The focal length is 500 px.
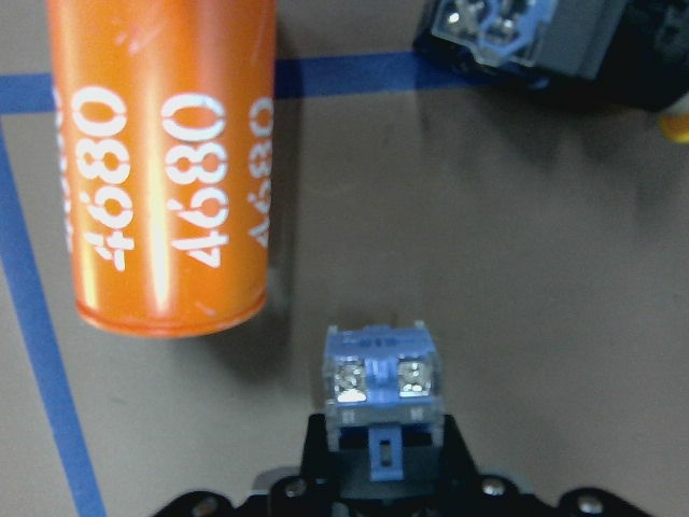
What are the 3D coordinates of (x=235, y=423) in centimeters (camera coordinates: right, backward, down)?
(-3.8, -16.7, 5.6)

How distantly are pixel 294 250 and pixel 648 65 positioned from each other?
3.97 inches

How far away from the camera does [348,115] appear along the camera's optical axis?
0.138m

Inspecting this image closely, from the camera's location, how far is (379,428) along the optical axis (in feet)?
0.406

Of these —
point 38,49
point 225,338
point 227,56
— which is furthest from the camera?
point 225,338

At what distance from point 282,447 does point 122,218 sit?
105 millimetres

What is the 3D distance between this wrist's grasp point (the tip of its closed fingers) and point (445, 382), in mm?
27

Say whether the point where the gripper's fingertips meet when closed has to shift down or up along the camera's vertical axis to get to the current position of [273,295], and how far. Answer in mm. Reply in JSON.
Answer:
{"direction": "up", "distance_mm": 47}

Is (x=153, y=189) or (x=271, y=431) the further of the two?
(x=271, y=431)

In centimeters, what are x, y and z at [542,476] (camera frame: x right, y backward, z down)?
(7.0, -18.0, 7.9)

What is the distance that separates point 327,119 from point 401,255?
46mm

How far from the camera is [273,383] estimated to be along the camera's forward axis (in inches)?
6.42

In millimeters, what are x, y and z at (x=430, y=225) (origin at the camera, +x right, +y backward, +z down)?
(24, -149, -10)

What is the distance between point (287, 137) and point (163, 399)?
94 millimetres

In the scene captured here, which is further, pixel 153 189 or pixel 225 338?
pixel 225 338

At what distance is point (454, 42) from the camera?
110 mm

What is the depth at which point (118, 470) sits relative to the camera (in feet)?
0.560

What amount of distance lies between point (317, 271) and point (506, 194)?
0.200 ft

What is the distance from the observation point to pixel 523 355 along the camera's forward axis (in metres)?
0.164

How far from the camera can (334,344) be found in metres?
0.137

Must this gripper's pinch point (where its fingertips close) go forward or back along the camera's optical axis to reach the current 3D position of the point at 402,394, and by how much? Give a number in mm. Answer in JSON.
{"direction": "back", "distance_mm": 38}

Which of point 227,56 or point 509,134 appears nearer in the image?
point 227,56

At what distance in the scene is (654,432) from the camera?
17.6 cm

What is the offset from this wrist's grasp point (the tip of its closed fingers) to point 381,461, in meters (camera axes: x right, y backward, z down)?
(-0.004, 0.036, -0.008)

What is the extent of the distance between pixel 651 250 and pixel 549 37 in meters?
0.083

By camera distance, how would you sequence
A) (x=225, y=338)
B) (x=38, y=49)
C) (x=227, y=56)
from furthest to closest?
(x=225, y=338) → (x=38, y=49) → (x=227, y=56)

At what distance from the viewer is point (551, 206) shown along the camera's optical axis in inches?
5.85
